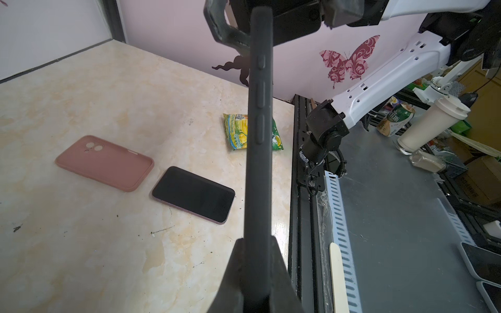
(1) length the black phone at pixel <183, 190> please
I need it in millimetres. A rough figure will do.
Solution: Approx. 145 mm
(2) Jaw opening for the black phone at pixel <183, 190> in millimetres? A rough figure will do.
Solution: Approx. 68 mm
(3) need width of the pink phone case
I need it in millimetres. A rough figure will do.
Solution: Approx. 81 mm
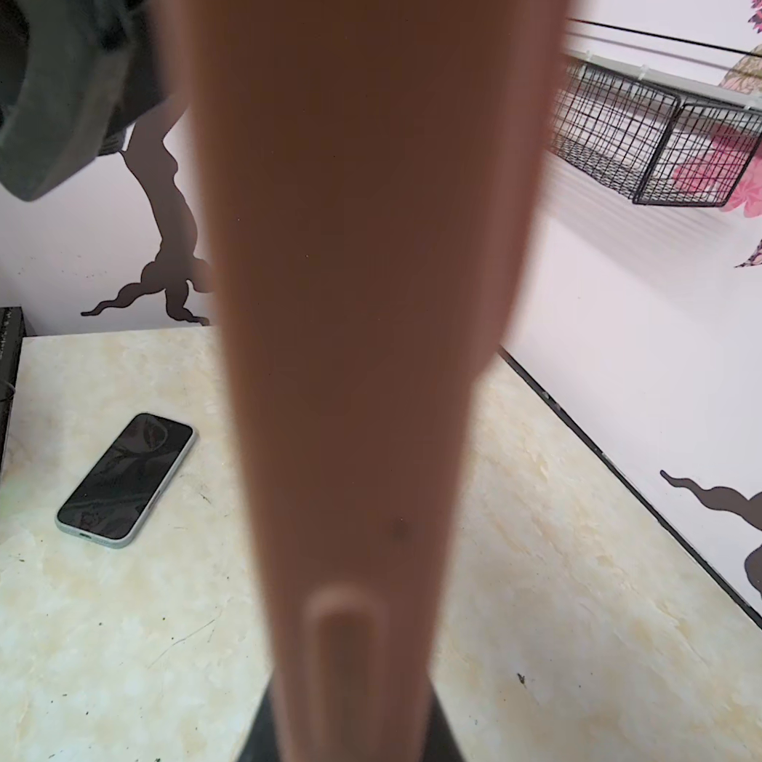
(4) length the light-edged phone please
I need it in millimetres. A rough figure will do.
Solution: Approx. 143 mm
